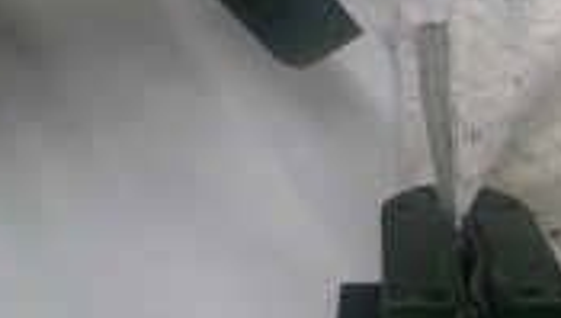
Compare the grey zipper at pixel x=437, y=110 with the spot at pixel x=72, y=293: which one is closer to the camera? the grey zipper at pixel x=437, y=110
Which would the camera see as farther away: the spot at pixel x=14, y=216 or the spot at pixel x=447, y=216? the spot at pixel x=14, y=216
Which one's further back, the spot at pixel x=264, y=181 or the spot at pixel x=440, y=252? the spot at pixel x=264, y=181
